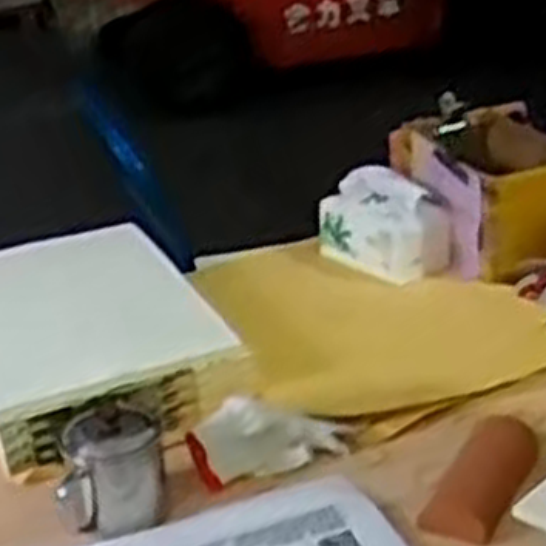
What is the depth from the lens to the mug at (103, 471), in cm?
111.7
